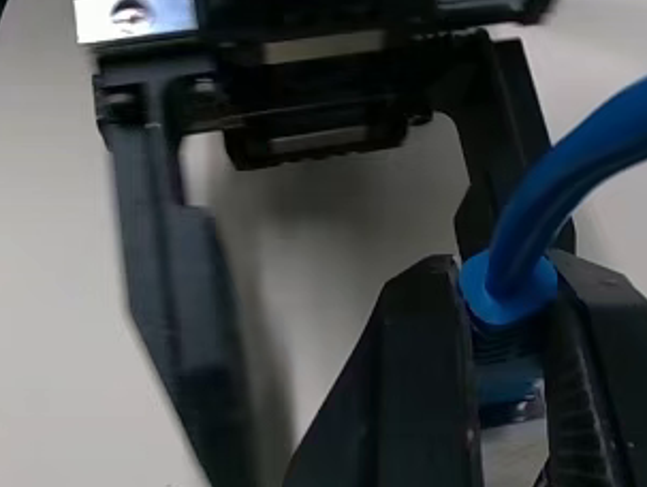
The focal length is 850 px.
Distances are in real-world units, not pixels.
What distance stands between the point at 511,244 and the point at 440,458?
0.83 inches

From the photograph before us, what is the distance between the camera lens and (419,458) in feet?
0.211

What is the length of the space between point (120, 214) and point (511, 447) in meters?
0.064

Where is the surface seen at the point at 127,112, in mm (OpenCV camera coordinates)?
(-29, -20, 130)

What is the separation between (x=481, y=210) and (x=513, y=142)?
13 mm

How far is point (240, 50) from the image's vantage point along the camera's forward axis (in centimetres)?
12.7

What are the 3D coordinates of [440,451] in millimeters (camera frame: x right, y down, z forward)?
(9, 16, 65)

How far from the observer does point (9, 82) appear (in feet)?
0.715

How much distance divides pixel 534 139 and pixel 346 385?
73mm

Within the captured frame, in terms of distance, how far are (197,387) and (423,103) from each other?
0.064 metres

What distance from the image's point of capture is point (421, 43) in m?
0.134

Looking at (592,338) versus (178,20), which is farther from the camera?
(178,20)

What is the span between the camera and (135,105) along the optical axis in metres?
0.130

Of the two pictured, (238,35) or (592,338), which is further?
(238,35)

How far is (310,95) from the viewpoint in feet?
0.463

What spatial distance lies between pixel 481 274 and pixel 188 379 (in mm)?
51

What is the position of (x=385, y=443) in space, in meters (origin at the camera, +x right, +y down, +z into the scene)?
(0.005, 0.015, 0.066)

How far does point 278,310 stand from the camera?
0.554ft

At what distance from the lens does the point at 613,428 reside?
66 millimetres

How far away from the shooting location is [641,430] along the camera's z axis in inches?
2.54
